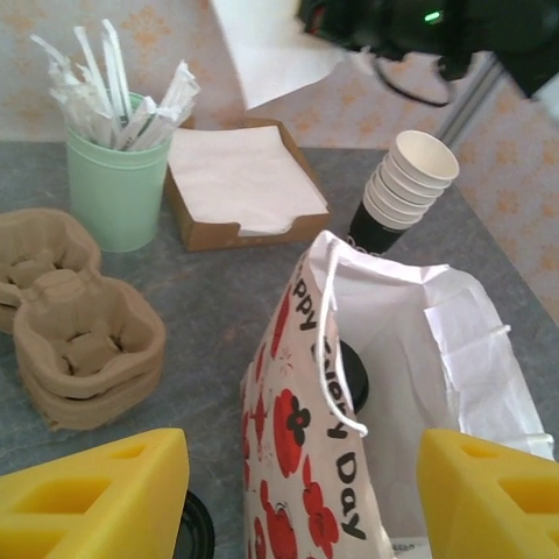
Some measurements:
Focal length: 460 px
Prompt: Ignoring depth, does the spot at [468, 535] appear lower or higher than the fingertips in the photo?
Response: Lower.

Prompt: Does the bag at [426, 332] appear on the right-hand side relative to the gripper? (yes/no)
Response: Yes.

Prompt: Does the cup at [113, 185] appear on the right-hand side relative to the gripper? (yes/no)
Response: No.

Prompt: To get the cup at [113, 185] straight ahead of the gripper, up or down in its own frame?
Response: Down.

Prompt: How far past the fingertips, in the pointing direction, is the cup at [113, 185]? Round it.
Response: 40 cm.

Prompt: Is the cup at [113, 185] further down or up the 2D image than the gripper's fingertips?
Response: Up.

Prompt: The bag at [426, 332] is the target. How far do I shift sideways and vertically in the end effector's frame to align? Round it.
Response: 10 cm to the right, then 12 cm down.

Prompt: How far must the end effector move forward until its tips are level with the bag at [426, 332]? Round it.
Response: 24 cm.

